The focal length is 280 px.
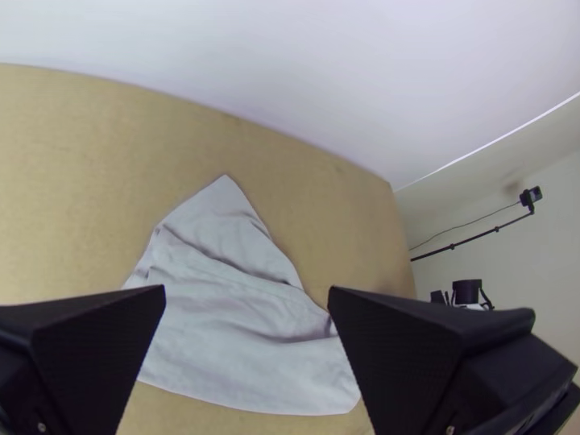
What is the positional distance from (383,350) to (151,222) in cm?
32.1

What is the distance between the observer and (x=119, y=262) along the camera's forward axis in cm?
27.4

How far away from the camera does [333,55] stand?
0.417 meters

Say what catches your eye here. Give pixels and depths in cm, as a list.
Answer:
- shirt (233,354): 33.4 cm

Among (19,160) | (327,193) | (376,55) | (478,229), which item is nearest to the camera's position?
(19,160)

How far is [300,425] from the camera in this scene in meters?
0.359

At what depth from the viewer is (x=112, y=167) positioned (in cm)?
30.2

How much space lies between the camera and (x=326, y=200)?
1.975 feet

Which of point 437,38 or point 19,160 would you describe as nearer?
point 19,160

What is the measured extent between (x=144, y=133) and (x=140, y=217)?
13.3cm

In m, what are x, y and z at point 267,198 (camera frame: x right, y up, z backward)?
(-0.038, 0.033, -0.479)

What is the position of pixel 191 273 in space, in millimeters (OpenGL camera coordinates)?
(-122, -71, -328)

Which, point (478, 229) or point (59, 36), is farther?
point (478, 229)

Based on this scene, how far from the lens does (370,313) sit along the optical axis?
80mm

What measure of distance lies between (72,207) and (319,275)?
41.3 cm

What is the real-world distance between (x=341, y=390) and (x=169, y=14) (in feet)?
2.211

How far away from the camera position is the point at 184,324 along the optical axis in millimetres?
299

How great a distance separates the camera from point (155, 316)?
0.088 m
